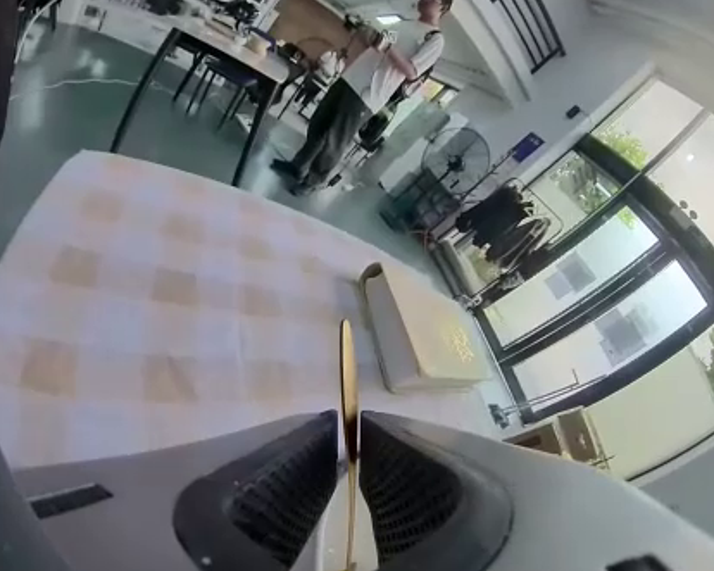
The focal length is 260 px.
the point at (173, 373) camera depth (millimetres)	127
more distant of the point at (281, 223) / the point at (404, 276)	point at (404, 276)
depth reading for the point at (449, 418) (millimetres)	297
